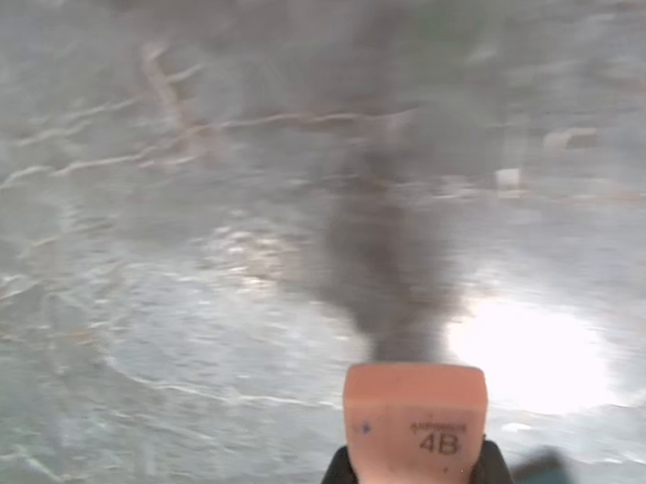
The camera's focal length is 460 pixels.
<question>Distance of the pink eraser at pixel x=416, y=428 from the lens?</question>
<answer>Approximately 8.0 centimeters</answer>
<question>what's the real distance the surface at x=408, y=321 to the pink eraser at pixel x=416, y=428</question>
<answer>Approximately 3.5 centimeters</answer>
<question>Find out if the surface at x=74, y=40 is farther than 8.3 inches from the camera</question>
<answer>No</answer>
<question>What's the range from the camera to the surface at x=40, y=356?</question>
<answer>Approximately 13.1 centimeters</answer>
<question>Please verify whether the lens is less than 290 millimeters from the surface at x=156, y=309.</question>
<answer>Yes</answer>
